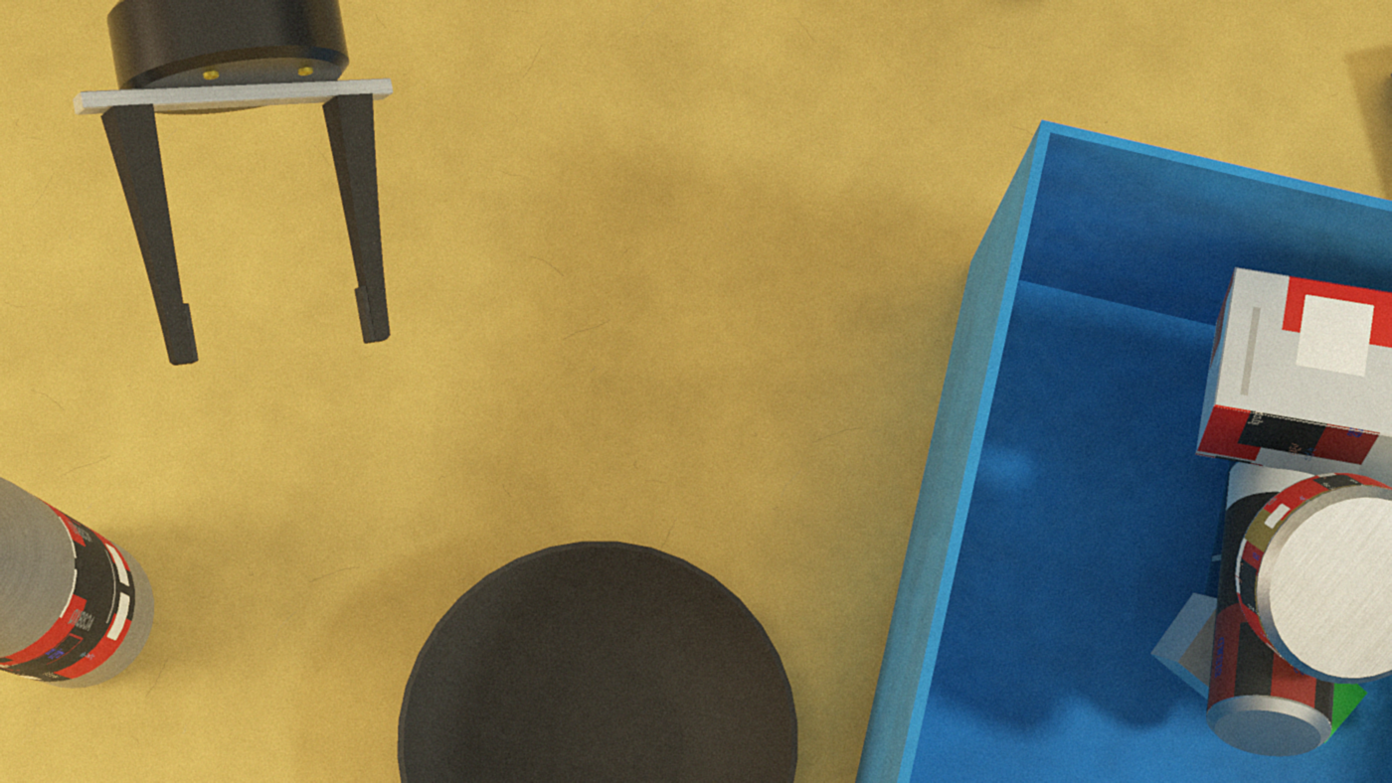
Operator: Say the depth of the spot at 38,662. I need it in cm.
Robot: 97.4cm
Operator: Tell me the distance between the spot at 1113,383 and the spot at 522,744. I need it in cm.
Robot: 34.9cm
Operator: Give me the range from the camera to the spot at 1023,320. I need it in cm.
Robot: 112.5cm
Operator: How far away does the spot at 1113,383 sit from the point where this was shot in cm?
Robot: 111.9cm
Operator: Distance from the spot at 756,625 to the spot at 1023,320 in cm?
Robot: 22.1cm
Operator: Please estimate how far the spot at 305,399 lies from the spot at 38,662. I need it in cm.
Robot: 20.5cm
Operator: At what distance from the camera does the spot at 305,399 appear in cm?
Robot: 111.5cm
